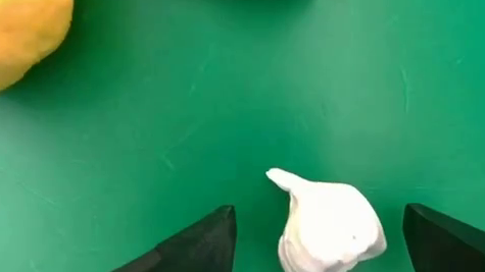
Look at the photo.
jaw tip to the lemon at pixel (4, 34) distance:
11 cm.
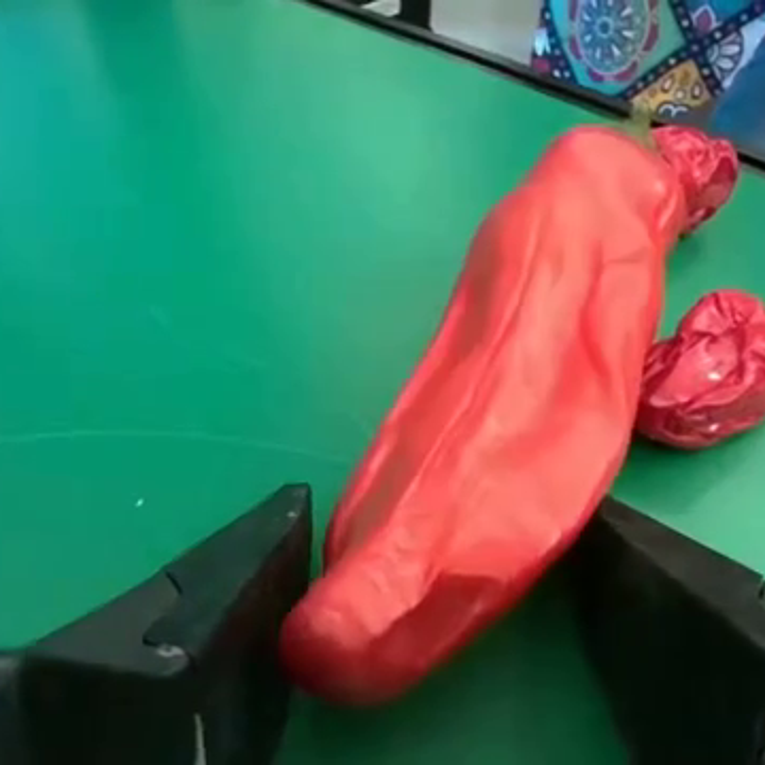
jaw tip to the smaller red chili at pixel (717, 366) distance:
5 cm.
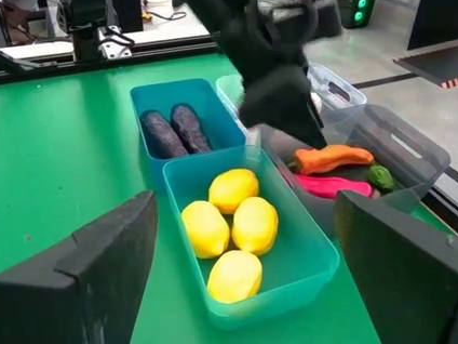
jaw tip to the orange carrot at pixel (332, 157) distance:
41 cm.
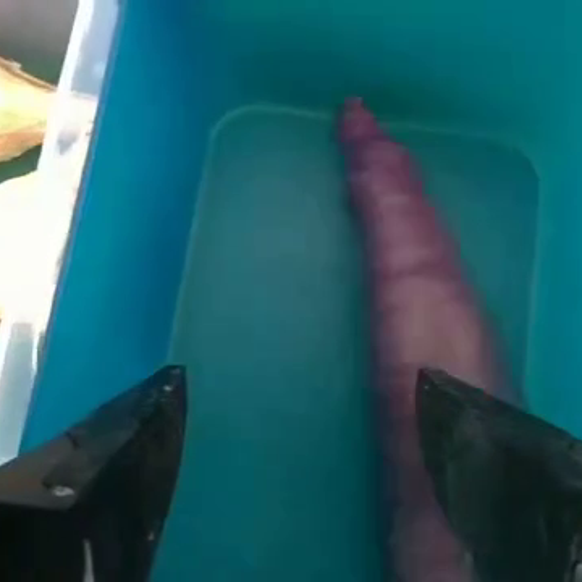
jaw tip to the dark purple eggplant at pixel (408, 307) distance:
4 cm.
